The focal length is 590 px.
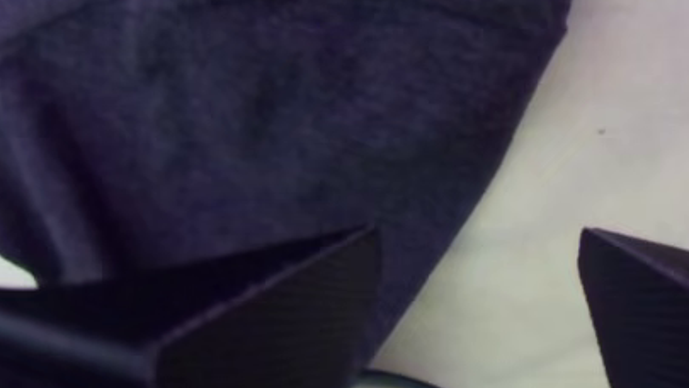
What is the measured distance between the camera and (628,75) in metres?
0.12

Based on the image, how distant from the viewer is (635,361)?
78mm

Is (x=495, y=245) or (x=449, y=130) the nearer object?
(x=449, y=130)

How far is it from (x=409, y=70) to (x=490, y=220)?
0.05 meters

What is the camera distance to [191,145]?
0.505ft

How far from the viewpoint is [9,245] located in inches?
7.70

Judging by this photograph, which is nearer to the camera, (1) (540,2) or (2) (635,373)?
(2) (635,373)

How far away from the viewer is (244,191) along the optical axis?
0.521ft

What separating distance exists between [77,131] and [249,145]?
5.9 centimetres

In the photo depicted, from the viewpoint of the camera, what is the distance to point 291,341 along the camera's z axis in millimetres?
75

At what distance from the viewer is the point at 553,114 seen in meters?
0.13

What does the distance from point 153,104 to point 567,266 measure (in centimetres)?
12.0

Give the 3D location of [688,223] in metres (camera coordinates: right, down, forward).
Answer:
(0.089, 0.011, 0.136)

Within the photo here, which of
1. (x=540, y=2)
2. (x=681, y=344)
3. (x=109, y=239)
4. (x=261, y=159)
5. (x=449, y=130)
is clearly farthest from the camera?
(x=109, y=239)

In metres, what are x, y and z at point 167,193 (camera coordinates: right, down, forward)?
(-0.052, 0.001, 0.168)

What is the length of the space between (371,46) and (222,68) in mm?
36

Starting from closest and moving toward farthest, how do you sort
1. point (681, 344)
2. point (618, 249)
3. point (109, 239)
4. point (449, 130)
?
point (681, 344)
point (618, 249)
point (449, 130)
point (109, 239)

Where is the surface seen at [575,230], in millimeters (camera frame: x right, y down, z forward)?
(60, 11, 146)

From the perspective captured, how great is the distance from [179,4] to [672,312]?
11.2 centimetres

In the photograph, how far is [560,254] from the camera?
0.15 metres

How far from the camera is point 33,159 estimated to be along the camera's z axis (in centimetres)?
15.6

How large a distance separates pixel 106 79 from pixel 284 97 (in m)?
0.06

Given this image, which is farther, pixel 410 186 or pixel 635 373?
pixel 410 186
